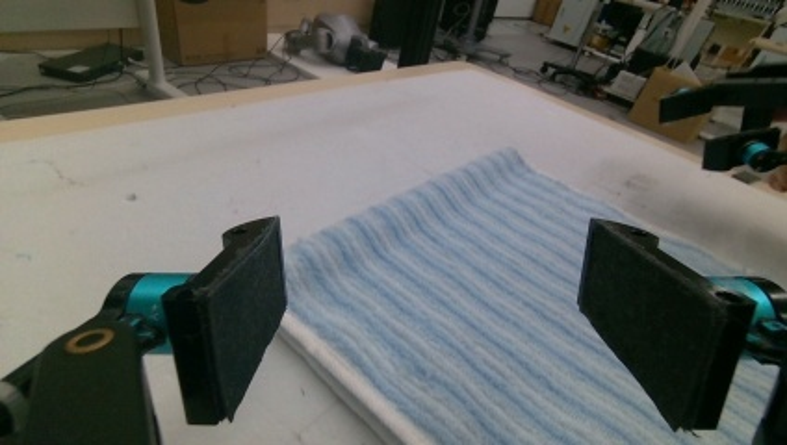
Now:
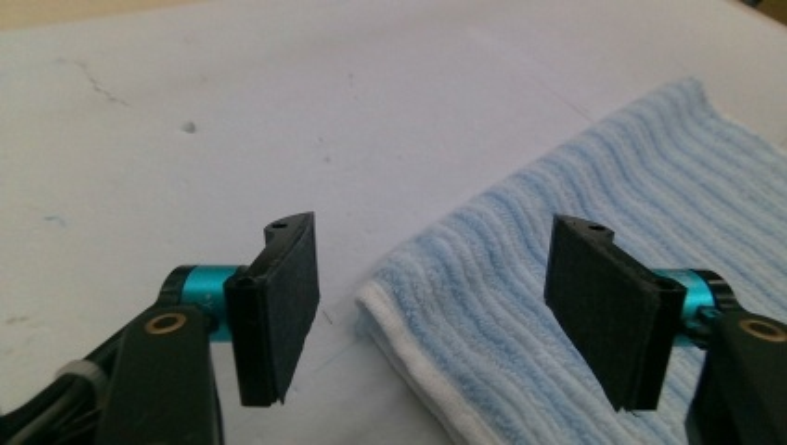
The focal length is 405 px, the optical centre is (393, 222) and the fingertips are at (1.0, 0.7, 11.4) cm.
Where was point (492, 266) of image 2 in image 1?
[344, 260]
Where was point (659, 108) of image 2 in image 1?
[483, 166]
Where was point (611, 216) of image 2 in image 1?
[441, 231]
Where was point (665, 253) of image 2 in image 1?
[484, 254]
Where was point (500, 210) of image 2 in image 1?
[351, 227]
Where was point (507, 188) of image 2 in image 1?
[358, 214]
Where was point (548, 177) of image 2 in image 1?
[390, 207]
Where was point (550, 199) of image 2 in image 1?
[390, 220]
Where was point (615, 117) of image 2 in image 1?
[449, 172]
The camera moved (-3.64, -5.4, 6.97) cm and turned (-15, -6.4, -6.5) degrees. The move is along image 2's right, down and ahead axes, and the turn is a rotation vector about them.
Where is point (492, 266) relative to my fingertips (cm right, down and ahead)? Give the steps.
Same point in image 1: (344, 260)
Lens distortion: small
Without the rotation = (344, 260) rotated by (15, 6.4, 6.5) degrees = (391, 150)
Parallax in y = 150 − 266 = -116 px
Pixels from centre = 150 − 222 = -72 px
Depth = (focal length × move down − pixels from centre × move ahead) ÷ parallax = (405 × (-5.4) − (-72) × 6.97) ÷ (-116) = (-2187 − (-501.84)) ÷ (-116) = -1685.16 ÷ (-116) = 14.5 cm
Right of the camera = (x − centre x) × depth ÷ focal length = (492 − 393) × 14.5 ÷ 405 = 3.5 cm
Down from the camera = (y − centre y) × depth ÷ focal length = (266 − 222) × 14.5 ÷ 405 = 1.6 cm
From the fingertips = (right, down, depth) − fingertips = (3.5, 1.6, 14.5) − (1.0, 0.7, 11.4) = (2.5, 0.9, 3.1) cm
Is that point where the fingertips would close? no
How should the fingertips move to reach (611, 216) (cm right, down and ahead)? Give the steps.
Same point in image 1: (441, 231)
Lens distortion: small
Without the rotation = (441, 231) rotated by (15, 6.4, 6.5) degrees = (495, 131)
Parallax in x = 495 − 611 = -116 px
Pixels from centre = 495 − 393 = 102 px
Depth = (focal length × move right − pixels from centre × move ahead) ÷ parallax = (405 × (-3.64) − 102 × 6.97) ÷ (-116) = (-1474.2 − 710.94) ÷ (-116) = -2185.14 ÷ (-116) = 18.8 cm
Right of the camera = (x − centre x) × depth ÷ focal length = (611 − 393) × 18.8 ÷ 405 = 10.1 cm
Down from the camera = (y − centre y) × depth ÷ focal length = (216 − 222) × 18.8 ÷ 405 = -0.3 cm
From the fingertips = (right, down, depth) − fingertips = (10.1, -0.3, 18.8) − (1.0, 0.7, 11.4) = (9.1, -1.0, 7.4) cm
Is that point where the fingertips would close? no
